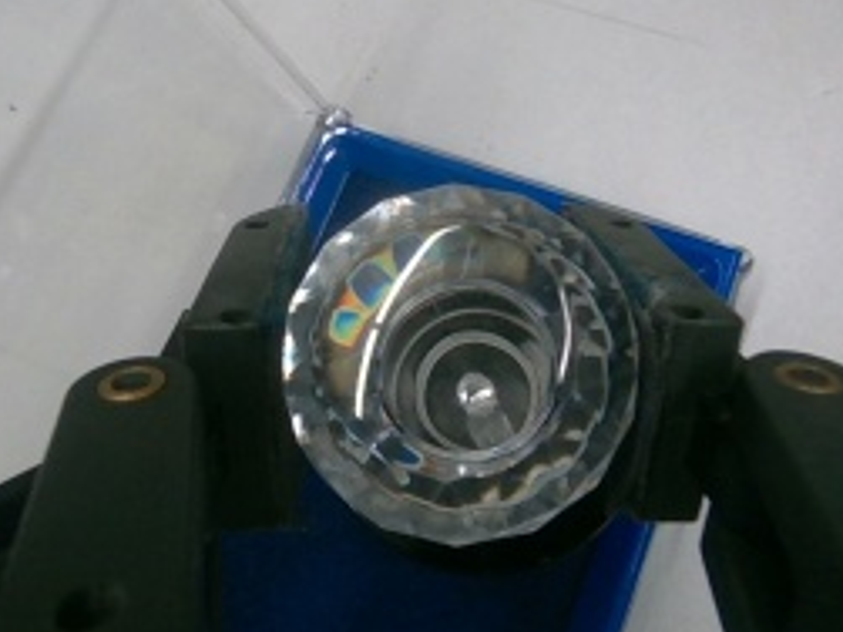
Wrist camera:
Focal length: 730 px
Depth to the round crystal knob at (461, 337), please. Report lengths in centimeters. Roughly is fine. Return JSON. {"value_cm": 9}
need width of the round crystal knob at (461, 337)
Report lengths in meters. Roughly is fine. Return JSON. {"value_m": 0.04}
